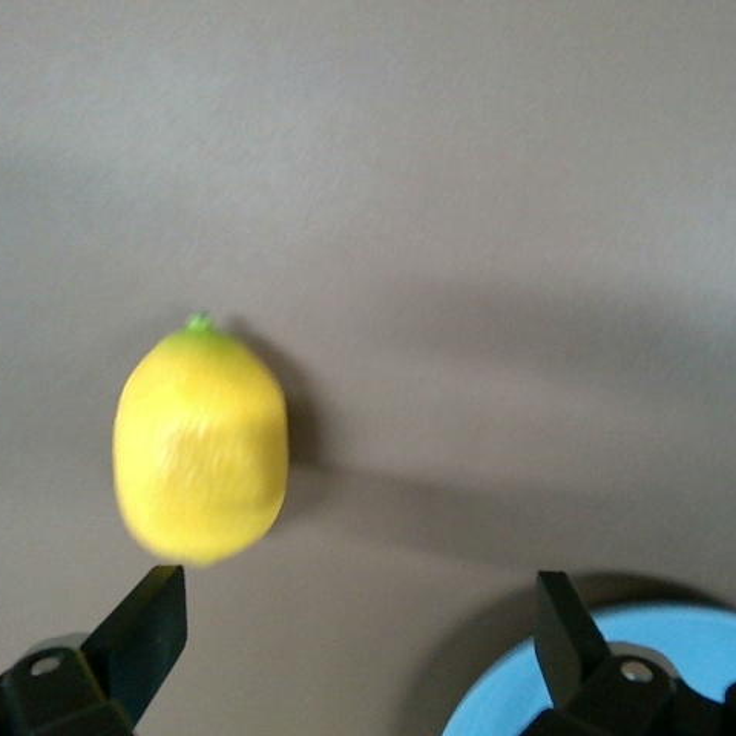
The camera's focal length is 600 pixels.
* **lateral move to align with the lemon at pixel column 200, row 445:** left 5.4 cm
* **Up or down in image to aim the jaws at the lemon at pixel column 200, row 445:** up
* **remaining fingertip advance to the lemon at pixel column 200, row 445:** 3.1 cm
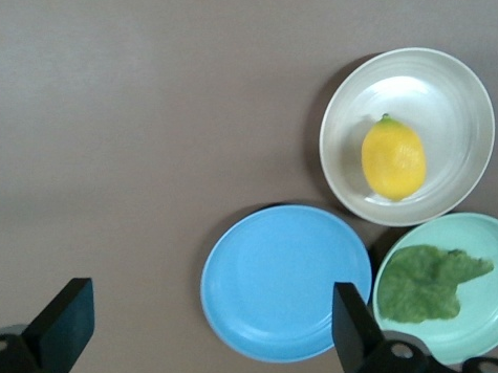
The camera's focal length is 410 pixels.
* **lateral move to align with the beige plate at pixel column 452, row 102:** right 24.9 cm
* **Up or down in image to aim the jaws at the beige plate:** up
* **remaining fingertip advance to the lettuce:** 32.0 cm
